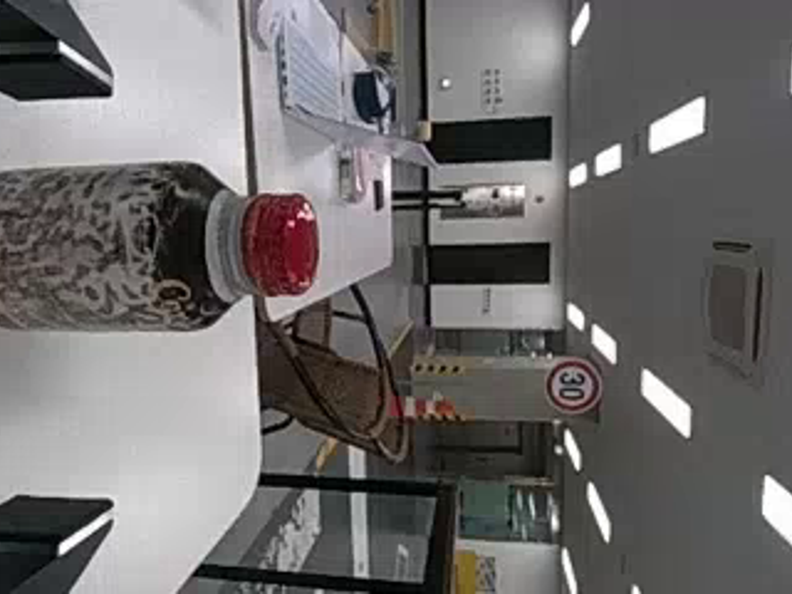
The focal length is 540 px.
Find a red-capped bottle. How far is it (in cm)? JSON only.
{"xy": [97, 248], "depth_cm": 18.2}
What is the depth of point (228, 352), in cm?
43.6
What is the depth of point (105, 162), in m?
0.289
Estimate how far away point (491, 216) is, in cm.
794.1
